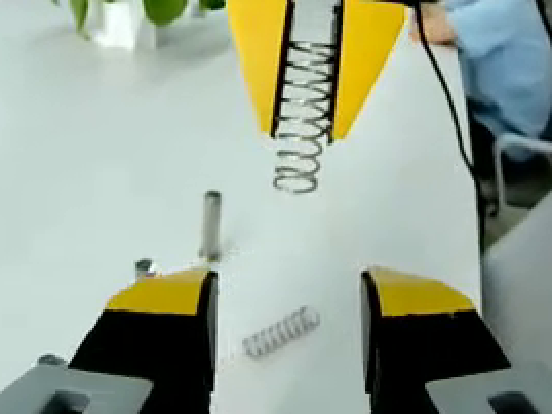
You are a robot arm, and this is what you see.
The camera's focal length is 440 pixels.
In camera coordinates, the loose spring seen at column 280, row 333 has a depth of 26.9 cm.
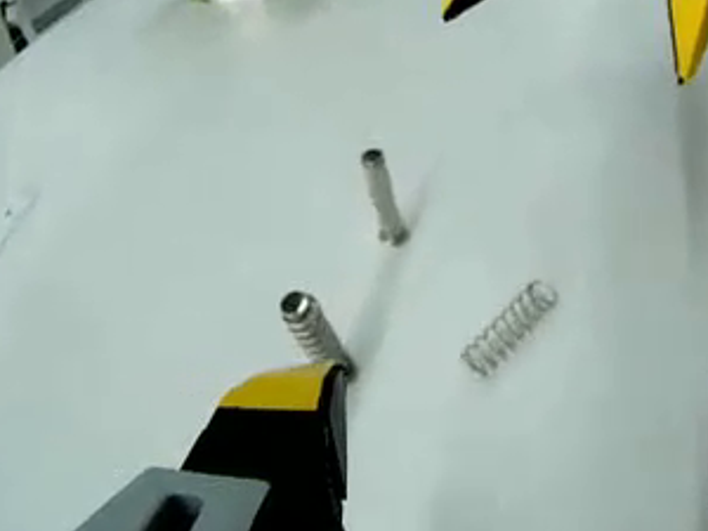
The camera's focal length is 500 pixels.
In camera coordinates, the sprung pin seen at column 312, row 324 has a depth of 19.8 cm.
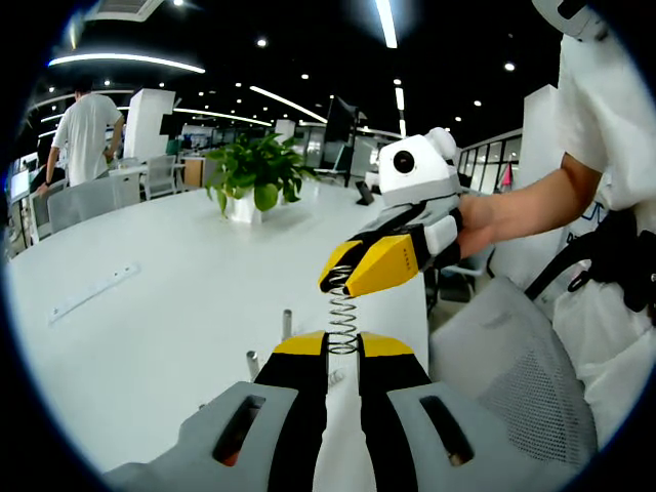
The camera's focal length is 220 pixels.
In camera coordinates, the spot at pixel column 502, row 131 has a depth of 326.1 cm.
